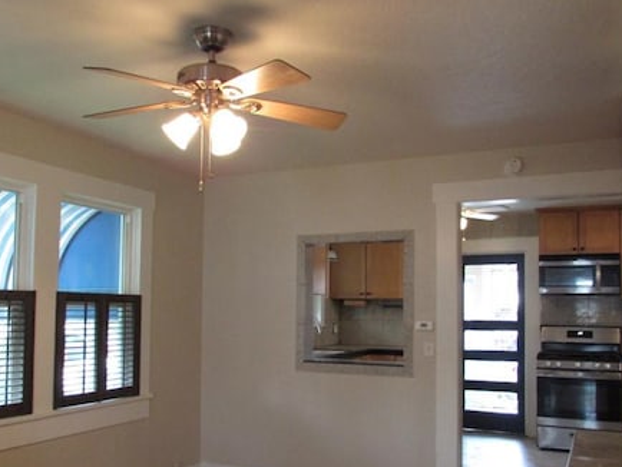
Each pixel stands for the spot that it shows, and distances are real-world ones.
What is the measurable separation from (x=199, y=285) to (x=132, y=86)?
238cm

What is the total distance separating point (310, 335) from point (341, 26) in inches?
115

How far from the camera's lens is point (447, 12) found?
98.5 inches

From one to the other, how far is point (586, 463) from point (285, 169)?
11.0 feet

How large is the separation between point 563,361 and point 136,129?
481 cm

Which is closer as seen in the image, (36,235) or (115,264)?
(36,235)

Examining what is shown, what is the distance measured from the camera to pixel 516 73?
312 centimetres

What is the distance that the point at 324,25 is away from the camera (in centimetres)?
259

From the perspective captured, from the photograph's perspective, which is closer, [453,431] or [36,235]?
[36,235]

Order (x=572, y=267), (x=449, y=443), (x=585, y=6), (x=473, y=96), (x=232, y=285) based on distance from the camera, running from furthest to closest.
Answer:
1. (x=572, y=267)
2. (x=232, y=285)
3. (x=449, y=443)
4. (x=473, y=96)
5. (x=585, y=6)

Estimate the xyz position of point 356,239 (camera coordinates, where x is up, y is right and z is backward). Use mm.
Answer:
(-51, 334, -4912)

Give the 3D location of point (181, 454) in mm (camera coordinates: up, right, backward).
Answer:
(-1718, -1006, -4930)

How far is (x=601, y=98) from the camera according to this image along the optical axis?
11.3 ft

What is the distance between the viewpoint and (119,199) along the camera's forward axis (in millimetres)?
4419

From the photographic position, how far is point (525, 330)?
24.6 feet

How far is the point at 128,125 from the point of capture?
390cm

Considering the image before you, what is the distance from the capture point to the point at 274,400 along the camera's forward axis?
5009 mm

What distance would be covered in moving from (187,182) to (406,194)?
1740 mm

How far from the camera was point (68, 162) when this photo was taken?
159 inches

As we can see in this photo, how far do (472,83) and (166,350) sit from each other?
294 centimetres

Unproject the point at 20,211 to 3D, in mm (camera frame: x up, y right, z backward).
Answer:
(131, -1706, -3769)

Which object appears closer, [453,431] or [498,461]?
[453,431]

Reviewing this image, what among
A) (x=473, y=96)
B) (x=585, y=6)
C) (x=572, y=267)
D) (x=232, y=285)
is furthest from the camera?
(x=572, y=267)
